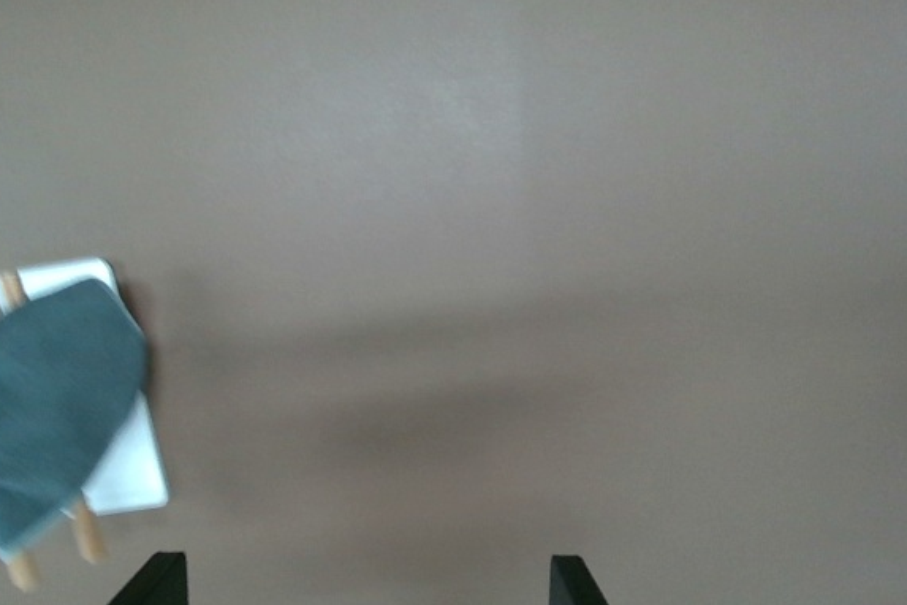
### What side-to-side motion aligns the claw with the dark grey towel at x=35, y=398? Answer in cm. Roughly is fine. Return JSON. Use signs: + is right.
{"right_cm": -28}

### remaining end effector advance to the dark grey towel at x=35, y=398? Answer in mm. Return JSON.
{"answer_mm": 312}

